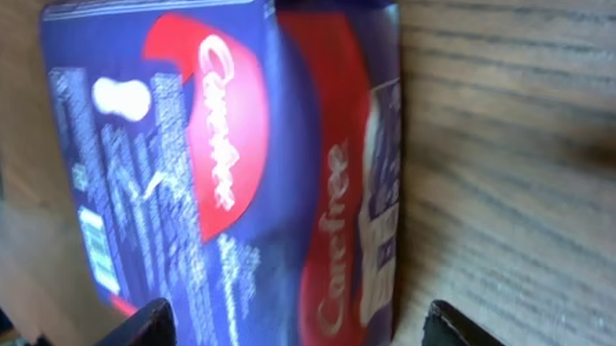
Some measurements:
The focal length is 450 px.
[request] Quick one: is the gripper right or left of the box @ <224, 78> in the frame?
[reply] right
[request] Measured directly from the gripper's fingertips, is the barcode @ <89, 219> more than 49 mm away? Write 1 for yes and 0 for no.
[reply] 1
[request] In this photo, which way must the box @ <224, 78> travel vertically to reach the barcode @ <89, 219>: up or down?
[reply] down
